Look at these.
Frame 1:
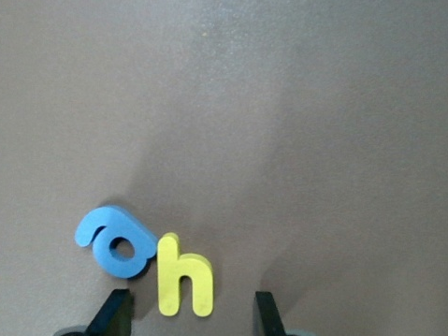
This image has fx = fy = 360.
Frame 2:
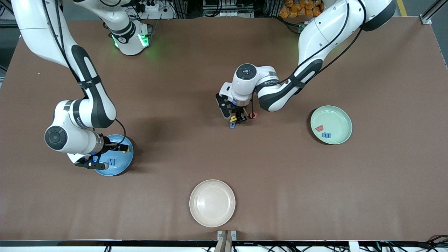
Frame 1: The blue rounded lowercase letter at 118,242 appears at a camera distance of 15cm.
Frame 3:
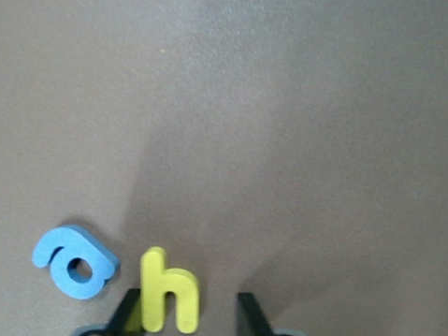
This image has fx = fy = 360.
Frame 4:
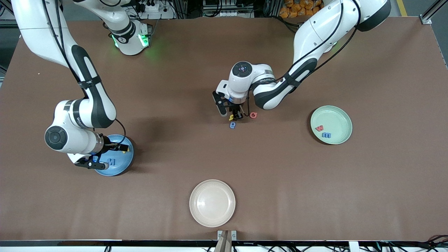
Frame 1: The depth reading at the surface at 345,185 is 15cm.
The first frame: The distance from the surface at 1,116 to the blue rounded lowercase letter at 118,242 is 8cm.
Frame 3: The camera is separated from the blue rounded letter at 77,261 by 15cm.
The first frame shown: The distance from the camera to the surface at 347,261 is 15cm.
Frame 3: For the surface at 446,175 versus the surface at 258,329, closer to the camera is the surface at 258,329.
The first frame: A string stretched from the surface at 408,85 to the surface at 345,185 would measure 5cm.
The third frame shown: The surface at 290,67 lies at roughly 15cm from the camera.
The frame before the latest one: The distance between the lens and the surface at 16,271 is 15cm.
